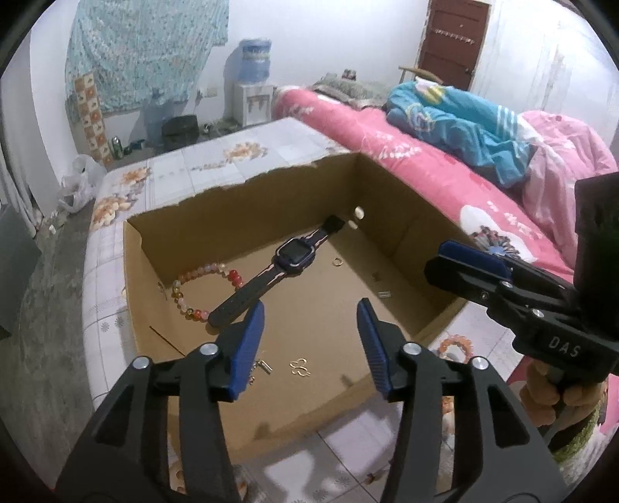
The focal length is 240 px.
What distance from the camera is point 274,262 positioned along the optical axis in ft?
0.950

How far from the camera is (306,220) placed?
328 mm

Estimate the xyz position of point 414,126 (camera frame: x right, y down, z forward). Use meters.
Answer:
(0.310, -0.360, 0.600)

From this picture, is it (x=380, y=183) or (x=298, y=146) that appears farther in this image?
(x=298, y=146)

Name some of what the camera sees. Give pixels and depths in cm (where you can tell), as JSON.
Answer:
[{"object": "small gold ring", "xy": [337, 262]}, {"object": "pink cover", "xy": [406, 143], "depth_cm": 55.2}, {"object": "open cardboard box", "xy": [410, 240], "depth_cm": 27.6}, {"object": "bead bracelet", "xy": [201, 288]}, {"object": "dark watch", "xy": [288, 257], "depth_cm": 28.7}, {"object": "water dispenser", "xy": [253, 85]}]

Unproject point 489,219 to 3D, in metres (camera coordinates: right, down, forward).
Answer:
(0.350, -0.054, 0.369)

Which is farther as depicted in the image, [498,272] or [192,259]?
[192,259]

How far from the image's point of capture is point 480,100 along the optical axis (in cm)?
52.8

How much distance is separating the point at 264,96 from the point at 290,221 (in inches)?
69.50

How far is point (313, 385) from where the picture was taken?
205mm

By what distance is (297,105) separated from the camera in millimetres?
682

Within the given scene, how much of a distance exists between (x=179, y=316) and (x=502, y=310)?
0.290 metres

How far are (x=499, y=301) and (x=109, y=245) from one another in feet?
1.516

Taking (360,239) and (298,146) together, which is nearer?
(360,239)

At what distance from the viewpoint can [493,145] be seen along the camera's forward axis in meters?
0.492

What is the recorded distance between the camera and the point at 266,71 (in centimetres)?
145.2

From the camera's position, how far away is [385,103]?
76.3 cm

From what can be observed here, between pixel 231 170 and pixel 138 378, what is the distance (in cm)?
44.5
